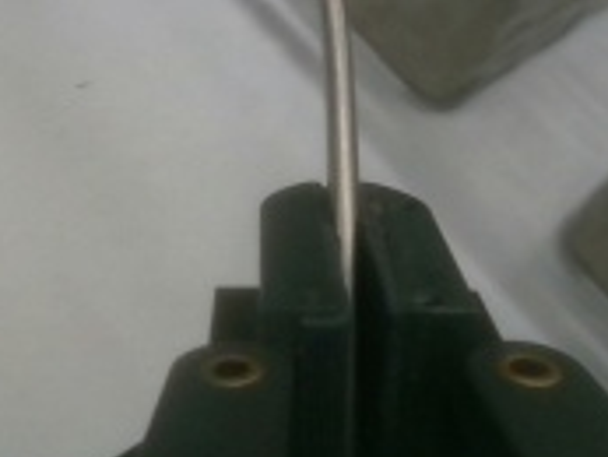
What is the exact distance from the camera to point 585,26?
251mm

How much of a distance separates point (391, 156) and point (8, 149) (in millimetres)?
110

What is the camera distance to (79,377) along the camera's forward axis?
19.1 centimetres

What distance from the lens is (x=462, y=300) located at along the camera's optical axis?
0.079 m

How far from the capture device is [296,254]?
8.8cm

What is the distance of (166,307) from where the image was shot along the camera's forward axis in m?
0.200

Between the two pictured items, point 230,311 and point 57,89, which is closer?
point 230,311

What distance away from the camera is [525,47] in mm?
228

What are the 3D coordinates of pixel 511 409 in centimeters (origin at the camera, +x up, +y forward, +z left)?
(-1.6, 6.8, -1.8)

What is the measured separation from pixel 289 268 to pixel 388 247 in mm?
12

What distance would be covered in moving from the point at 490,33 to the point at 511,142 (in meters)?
0.043

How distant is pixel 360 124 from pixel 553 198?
6.0 cm

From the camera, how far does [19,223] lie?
0.204m

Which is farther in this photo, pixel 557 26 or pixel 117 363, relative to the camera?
pixel 557 26

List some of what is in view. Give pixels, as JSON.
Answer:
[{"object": "metal utensil", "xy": [339, 54]}]

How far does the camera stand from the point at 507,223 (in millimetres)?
221

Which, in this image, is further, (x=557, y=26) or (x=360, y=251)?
(x=557, y=26)

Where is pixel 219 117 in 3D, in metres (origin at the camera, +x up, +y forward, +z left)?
(0.033, 0.224, 0.025)
